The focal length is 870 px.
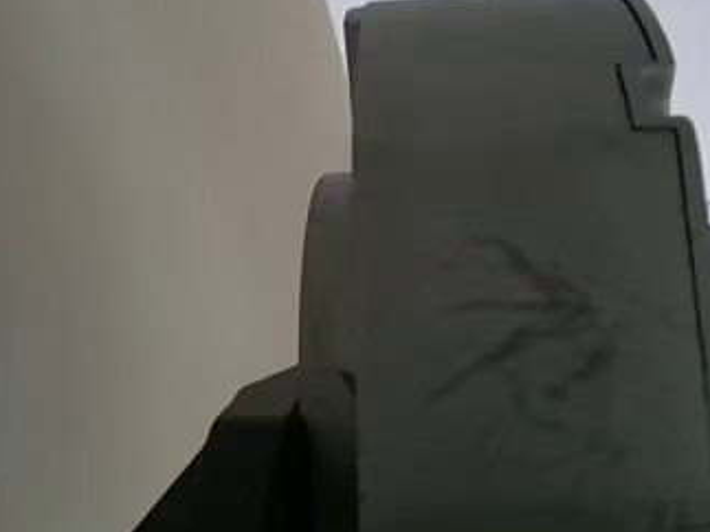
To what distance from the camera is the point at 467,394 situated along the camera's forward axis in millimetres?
71

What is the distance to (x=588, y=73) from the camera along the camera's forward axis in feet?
0.284

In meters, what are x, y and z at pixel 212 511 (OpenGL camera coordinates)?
(-0.011, -0.020, -0.070)

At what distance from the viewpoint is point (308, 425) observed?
8.5 cm

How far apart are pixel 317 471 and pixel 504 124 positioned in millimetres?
38

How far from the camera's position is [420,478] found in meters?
0.069

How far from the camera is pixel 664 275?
7.4cm

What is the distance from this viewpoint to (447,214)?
0.258 feet

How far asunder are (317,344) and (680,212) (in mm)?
40

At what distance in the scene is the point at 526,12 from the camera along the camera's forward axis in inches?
3.76

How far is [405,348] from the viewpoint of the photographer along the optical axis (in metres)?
0.073

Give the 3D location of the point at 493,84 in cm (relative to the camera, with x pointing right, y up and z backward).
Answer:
(1.4, 1.8, -8.8)

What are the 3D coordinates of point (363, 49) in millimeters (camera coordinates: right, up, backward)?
(1, 23, -94)

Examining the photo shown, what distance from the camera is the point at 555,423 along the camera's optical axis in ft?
0.227

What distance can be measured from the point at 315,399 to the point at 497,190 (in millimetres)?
28
